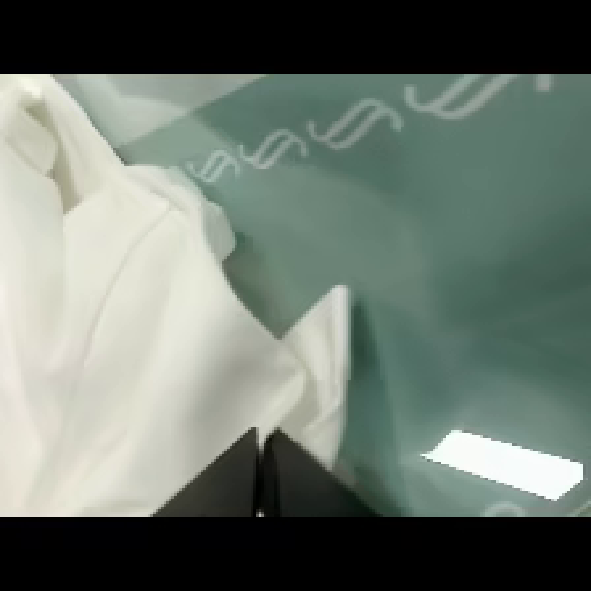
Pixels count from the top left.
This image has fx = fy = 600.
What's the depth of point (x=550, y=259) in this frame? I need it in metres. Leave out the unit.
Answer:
0.122
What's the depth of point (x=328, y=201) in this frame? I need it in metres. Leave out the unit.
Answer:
0.172
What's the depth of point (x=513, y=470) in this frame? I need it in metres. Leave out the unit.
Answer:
0.147
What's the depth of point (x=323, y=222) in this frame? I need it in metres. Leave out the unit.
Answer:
0.176
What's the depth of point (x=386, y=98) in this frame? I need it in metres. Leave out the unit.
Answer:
0.142
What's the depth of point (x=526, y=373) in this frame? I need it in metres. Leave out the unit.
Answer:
0.135
